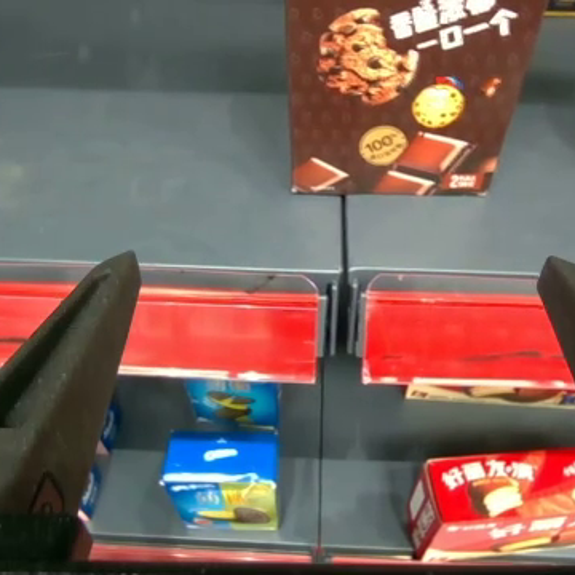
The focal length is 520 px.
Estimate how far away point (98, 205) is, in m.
0.25
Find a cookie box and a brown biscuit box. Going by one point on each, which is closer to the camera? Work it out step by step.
Cookie box: at (218, 481), depth: about 46.6 cm
Brown biscuit box: at (406, 66), depth: about 20.4 cm
Compare the depths: 20.4 < 46.6
Answer: brown biscuit box
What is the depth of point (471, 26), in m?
0.19
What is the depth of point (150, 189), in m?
0.25
